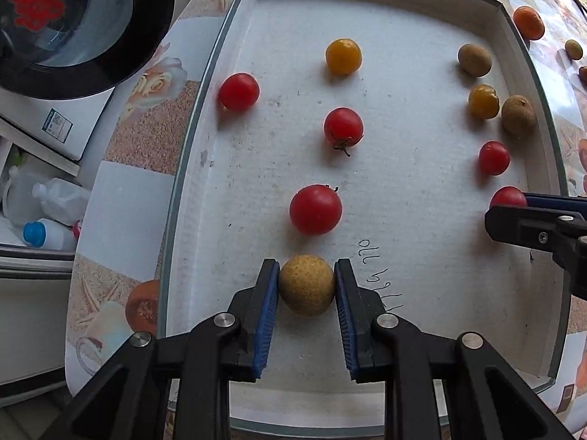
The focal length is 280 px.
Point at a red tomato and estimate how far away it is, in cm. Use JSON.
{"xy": [316, 207], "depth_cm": 11.7}
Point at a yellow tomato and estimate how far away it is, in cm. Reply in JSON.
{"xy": [343, 56], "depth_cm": 14.4}
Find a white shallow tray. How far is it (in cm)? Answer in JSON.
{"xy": [414, 195], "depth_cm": 14.0}
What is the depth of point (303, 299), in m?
0.105
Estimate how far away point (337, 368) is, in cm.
11.8
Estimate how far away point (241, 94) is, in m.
0.136
